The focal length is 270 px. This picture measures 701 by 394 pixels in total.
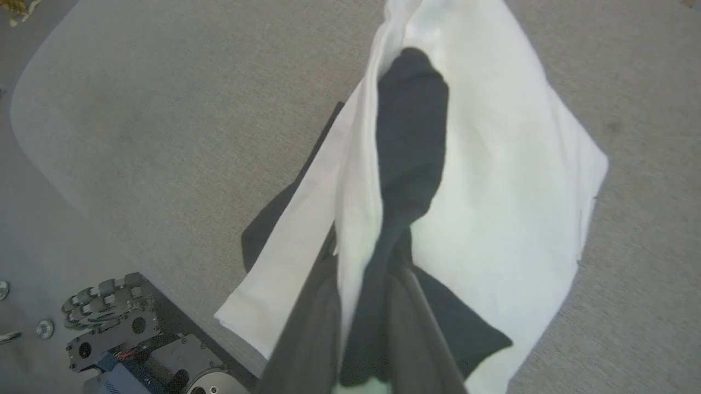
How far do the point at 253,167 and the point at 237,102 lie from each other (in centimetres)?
6.2

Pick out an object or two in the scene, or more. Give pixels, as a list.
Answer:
- garment [493, 180]

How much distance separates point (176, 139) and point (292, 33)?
0.449 feet

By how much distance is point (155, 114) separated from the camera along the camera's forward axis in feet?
0.776

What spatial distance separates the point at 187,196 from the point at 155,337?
0.360m

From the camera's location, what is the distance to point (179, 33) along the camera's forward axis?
25.4 cm

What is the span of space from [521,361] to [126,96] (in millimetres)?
382

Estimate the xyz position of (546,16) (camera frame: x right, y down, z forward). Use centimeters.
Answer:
(16.6, -15.4, 21.9)

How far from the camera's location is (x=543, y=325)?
160 mm

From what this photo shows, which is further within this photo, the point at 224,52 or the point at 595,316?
the point at 224,52

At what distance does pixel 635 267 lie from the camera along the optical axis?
0.534ft

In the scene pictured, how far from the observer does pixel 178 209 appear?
21.6 centimetres

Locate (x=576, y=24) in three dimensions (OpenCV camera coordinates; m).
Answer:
(0.189, -0.145, 0.215)

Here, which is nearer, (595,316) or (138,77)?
(595,316)

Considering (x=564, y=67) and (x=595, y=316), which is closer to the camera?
(x=595, y=316)

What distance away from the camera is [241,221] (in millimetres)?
203

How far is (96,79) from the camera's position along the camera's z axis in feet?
0.847

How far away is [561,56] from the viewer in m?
0.207
